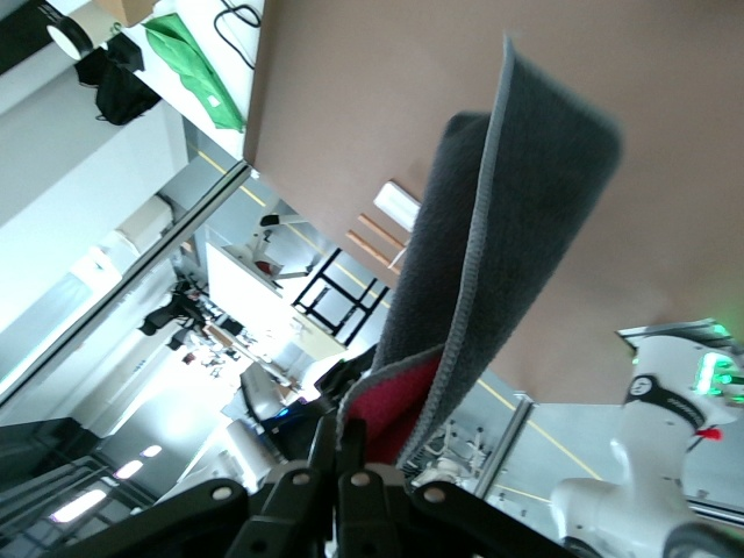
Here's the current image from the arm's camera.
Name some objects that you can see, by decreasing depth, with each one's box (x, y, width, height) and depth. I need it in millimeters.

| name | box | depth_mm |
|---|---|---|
| white table | [49, 0, 215, 160] | 1245 |
| green bag | [144, 14, 100, 117] | 1011 |

